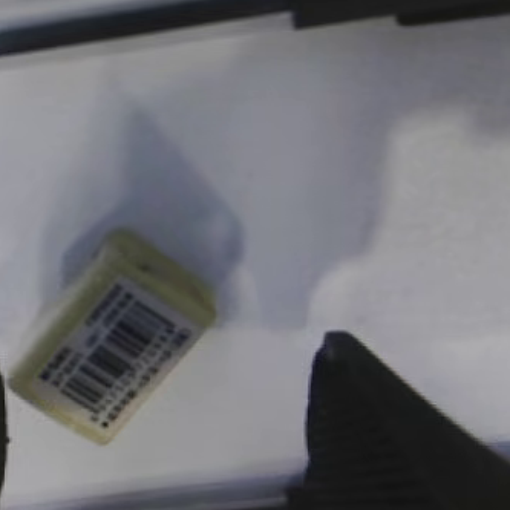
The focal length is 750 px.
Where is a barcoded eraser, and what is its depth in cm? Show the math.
Location: (132, 316)
Endpoints: (56, 419), (174, 260)
Apparent size = √((174 − 56)² + (419 − 260)²) = 198 px
Physical size ≈ 3.4 cm
Depth = focal length × physical size ÷ apparent size = 750 × 3.4 ÷ 198 = 12.9 cm
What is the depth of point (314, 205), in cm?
12.8
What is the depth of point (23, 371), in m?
0.128
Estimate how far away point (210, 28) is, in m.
0.117
